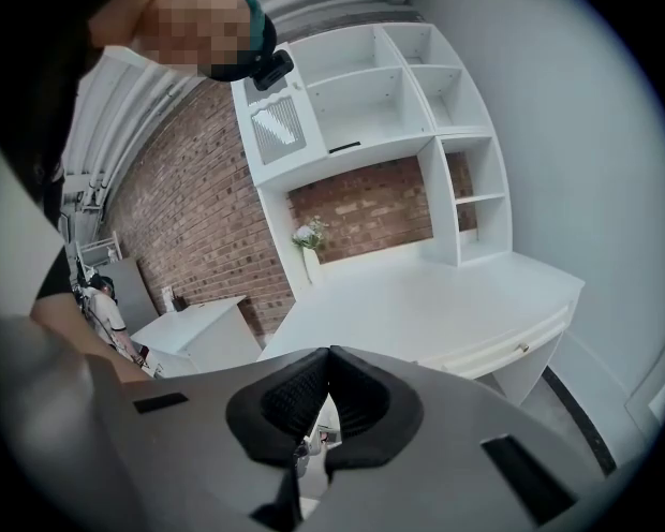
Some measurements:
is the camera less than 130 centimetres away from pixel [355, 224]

Yes.

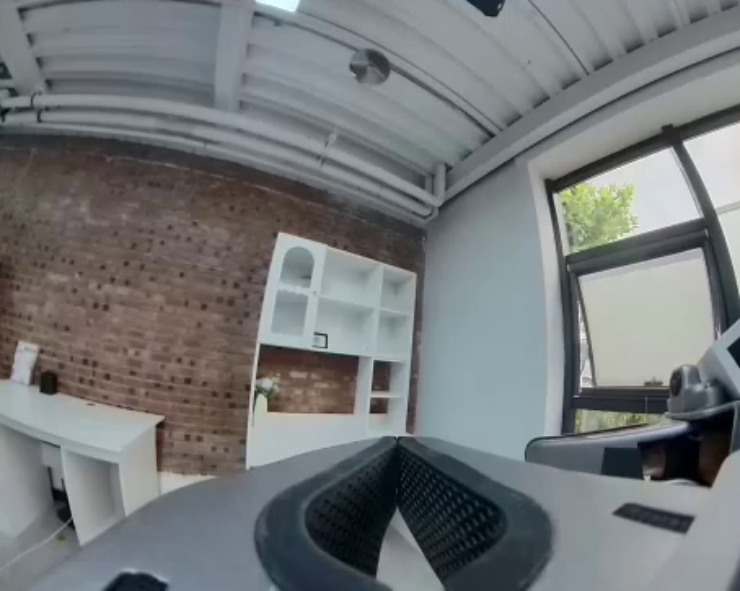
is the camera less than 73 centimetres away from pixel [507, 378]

No.

